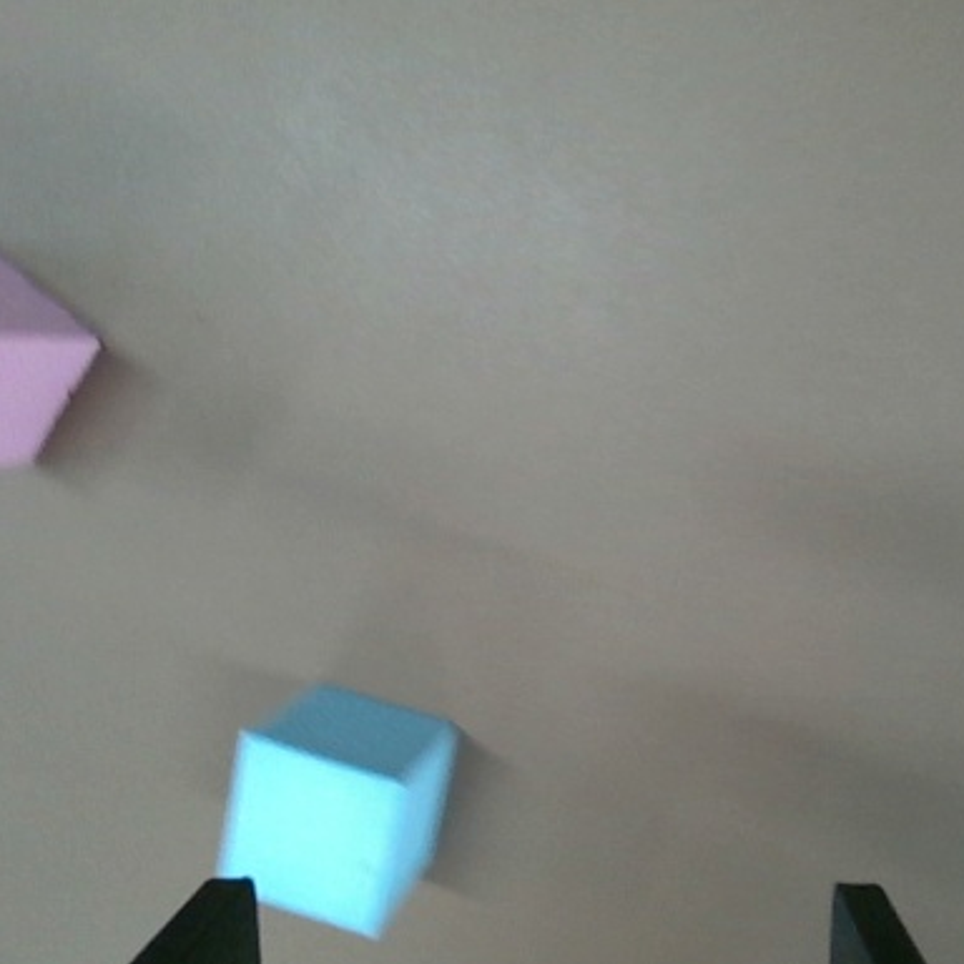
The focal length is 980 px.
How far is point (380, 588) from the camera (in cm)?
37.9
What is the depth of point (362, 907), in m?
0.34
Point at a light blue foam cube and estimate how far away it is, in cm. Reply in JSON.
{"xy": [337, 792], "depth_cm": 33.2}
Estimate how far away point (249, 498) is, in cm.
37.9
